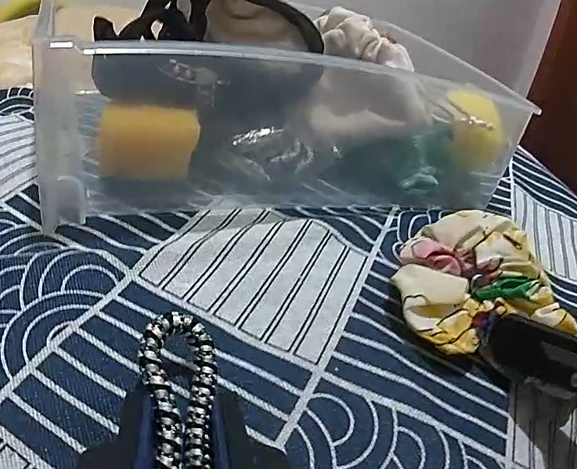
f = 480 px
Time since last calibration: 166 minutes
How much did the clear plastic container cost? I can't tell what the container cost from the photo.
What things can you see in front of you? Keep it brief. Clear plastic container with assorted items, floral scrunchie, black object, black-and-white looped cord, patterned cloth.
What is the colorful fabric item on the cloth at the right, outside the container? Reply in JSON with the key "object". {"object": "scrunchie"}
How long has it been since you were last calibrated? It has been 166 minutes since my last calibration.
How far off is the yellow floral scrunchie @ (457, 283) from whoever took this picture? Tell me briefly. The yellow floral scrunchie @ (457, 283) sits about 0.168 meters away.
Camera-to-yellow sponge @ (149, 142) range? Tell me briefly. It's about 0.167 meters away.
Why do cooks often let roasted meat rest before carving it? Resting lets the juices settle back into the meat, so less is lost when it is cut.
